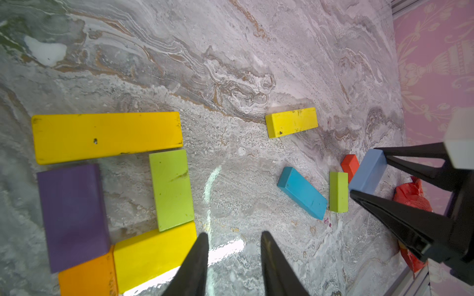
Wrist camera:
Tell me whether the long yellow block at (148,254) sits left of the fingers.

Yes.

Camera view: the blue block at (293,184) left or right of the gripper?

right

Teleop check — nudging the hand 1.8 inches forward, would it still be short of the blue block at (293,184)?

Yes.

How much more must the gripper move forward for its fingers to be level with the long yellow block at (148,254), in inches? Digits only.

0.7

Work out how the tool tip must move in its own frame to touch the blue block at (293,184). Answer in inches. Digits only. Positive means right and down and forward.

(3.0, 2.0, 4.3)

